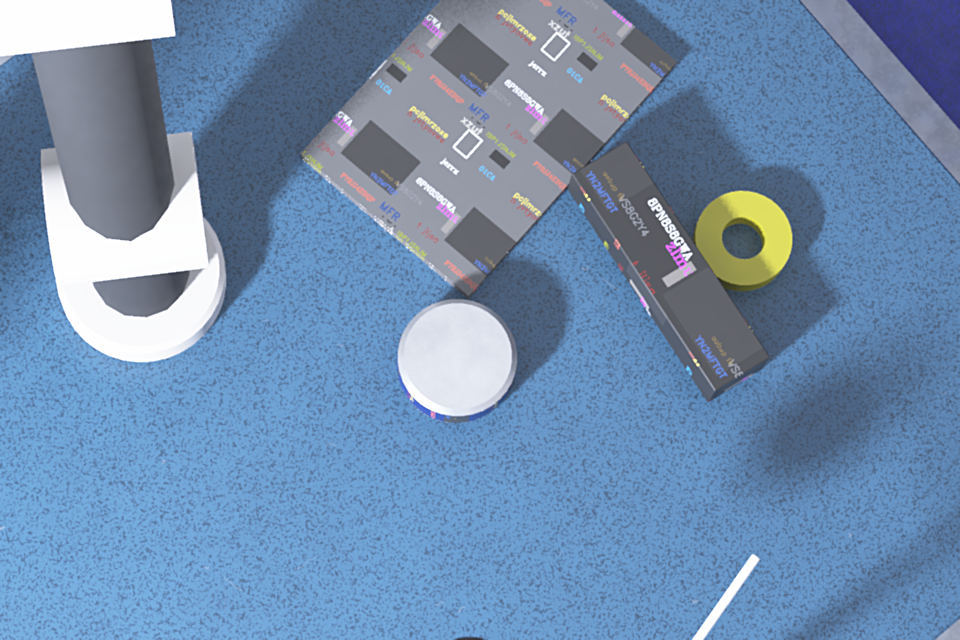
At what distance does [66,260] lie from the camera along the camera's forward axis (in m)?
1.97

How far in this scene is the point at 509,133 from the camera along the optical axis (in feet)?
7.30

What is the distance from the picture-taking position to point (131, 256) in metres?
1.97

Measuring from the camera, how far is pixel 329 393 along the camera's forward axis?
7.163 ft

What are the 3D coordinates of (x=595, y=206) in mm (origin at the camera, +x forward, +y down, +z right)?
(2181, -81, 83)

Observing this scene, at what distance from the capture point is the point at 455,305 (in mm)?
2167

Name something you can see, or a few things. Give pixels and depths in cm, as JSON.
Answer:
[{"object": "can", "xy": [456, 361], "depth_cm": 215.7}]

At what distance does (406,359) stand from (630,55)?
0.950 ft

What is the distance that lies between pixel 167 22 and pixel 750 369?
657mm

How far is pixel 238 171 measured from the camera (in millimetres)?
2218

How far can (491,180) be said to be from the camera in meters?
2.21

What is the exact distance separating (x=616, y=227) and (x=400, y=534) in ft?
0.88

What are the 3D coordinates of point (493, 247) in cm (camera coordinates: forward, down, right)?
(220.4, -5.3, 1.0)

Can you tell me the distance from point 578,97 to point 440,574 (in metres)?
0.37

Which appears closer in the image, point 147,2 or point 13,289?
point 147,2

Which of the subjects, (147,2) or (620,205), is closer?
(147,2)

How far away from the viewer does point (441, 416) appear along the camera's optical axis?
2.16m
